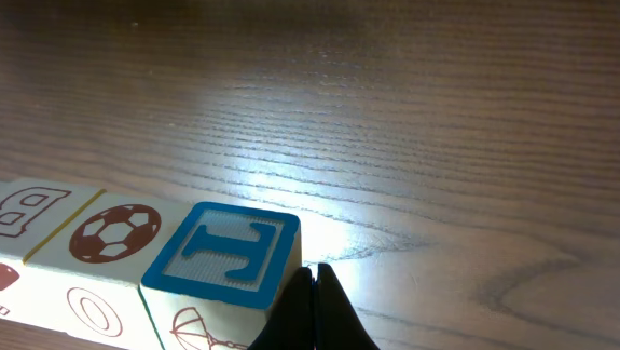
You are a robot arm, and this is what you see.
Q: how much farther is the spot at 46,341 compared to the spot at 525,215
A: Around 0.10 meters, I think.
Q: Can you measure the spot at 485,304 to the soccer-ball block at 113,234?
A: 0.22 meters or so.
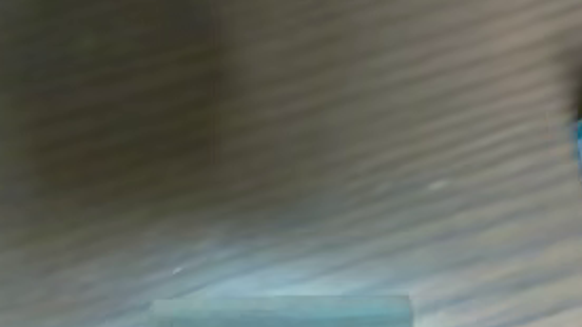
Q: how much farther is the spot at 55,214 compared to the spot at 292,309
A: Around 0.07 meters, I think.
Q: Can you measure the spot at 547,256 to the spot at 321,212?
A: 0.06 meters or so.
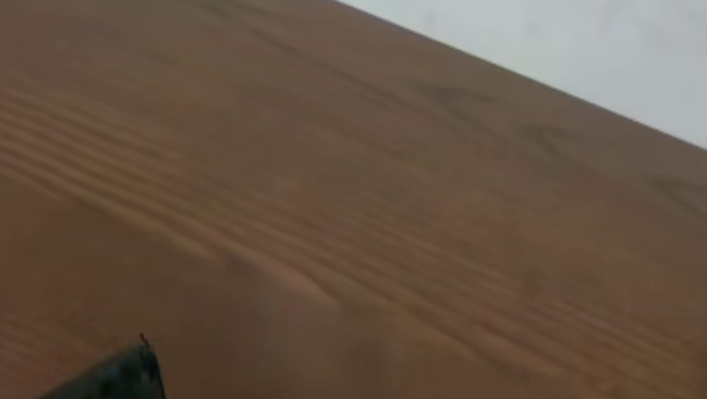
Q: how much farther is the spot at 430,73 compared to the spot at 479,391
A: Around 0.24 meters, I think.
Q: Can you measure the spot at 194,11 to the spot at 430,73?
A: 0.19 meters or so.
